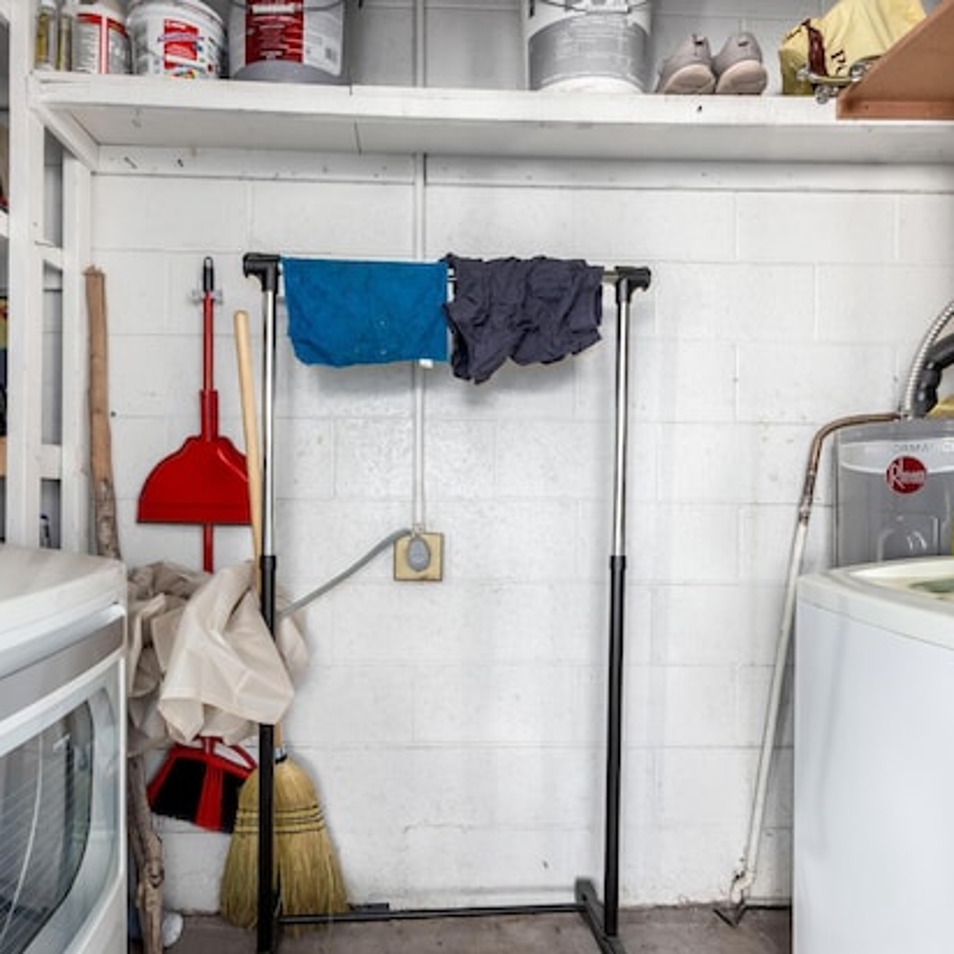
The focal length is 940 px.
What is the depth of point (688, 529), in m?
2.353
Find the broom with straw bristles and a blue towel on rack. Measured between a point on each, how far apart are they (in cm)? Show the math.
Broom with straw bristles: pixel (292, 786), depth ~ 218.7 cm
Blue towel on rack: pixel (367, 311), depth ~ 203.4 cm
Gap in the image plane ~ 108.9 cm
Depth gap = 218.7 - 203.4 = 15.3 cm
Total distance = sqrt(gap in the image plane**2 + depth gap**2) = sqrt(108.9**2 + 15.3**2) = 110.0 cm
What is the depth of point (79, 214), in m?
2.227
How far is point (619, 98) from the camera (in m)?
1.990
